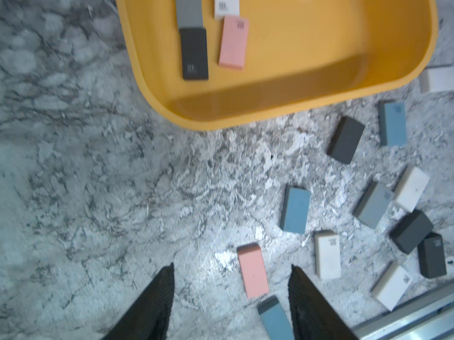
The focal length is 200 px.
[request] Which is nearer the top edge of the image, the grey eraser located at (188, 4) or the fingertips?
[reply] the grey eraser located at (188, 4)
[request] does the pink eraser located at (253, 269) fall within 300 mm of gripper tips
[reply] yes
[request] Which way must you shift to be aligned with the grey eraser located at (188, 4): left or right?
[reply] left
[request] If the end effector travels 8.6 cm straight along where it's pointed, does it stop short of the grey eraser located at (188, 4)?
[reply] yes
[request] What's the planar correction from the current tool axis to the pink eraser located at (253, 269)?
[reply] 27 mm right, then 100 mm down
